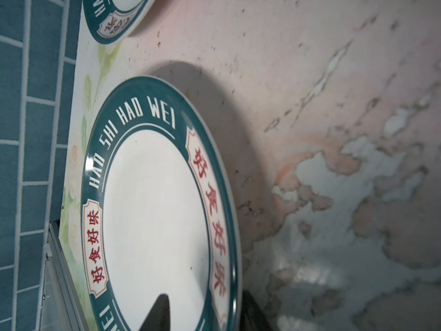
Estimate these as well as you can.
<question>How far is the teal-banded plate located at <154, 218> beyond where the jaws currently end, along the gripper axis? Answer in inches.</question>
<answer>2.1 inches</answer>
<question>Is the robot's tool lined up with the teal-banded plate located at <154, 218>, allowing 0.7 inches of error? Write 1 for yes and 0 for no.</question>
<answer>0</answer>
